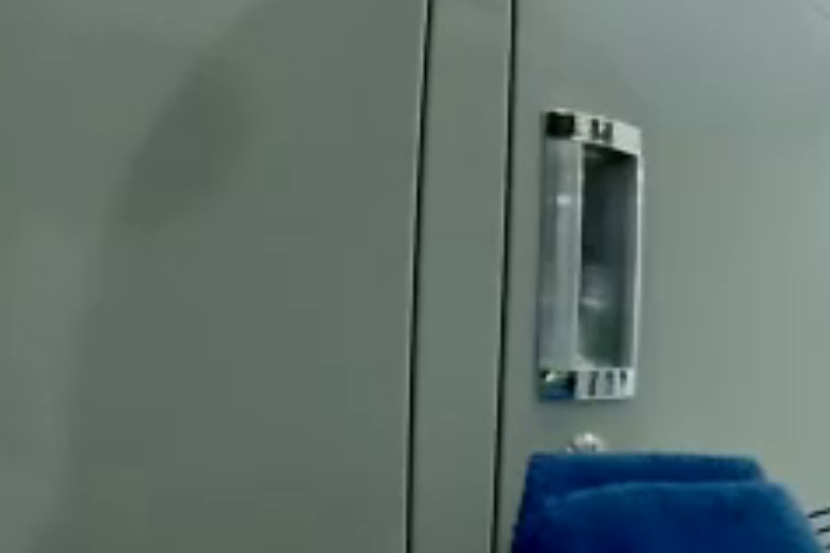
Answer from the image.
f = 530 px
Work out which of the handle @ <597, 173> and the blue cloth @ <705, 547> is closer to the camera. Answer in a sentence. Of the handle @ <597, 173> and the blue cloth @ <705, 547>, the shallower in depth is the blue cloth.
